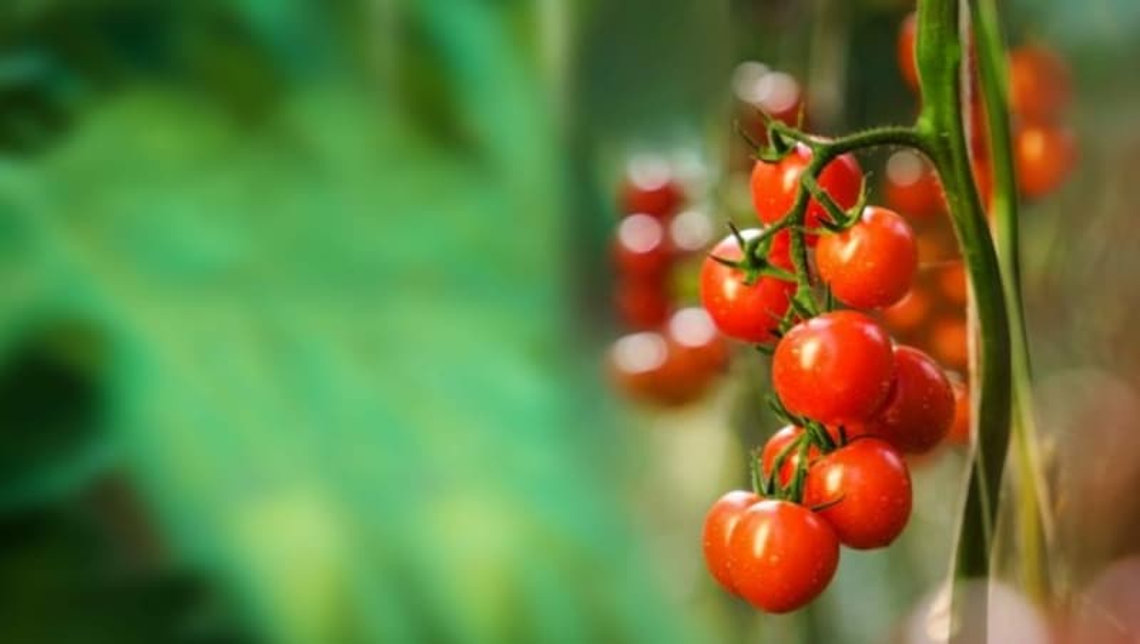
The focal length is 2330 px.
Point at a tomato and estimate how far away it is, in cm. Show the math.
Location: (834, 368)
Endpoints: (773, 383), (892, 354)
Apparent span = sqrt((892 - 773)^2 + (383 - 354)^2) = 122 px
True span ≈ 3.3 cm
Distance = focal length * true span / apparent span = 2330 * 3.3 / 122 = 63.0 cm
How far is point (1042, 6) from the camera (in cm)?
71.4
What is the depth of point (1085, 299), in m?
0.698
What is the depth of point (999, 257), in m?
0.653
